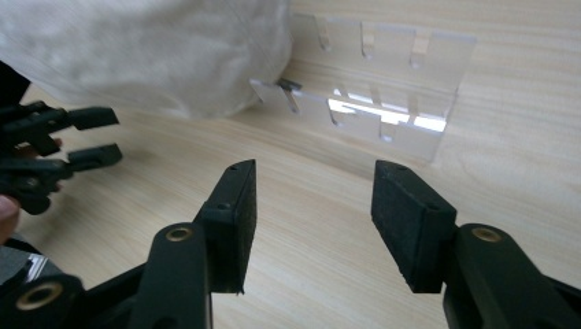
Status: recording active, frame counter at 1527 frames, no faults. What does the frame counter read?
1527 frames
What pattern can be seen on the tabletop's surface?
It has a light wood-grain pattern with fine streaks.
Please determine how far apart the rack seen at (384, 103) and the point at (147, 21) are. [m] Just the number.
0.197
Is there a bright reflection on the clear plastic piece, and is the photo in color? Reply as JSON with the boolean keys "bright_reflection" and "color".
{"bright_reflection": true, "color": true}
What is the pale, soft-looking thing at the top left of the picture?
A piece of white fabric
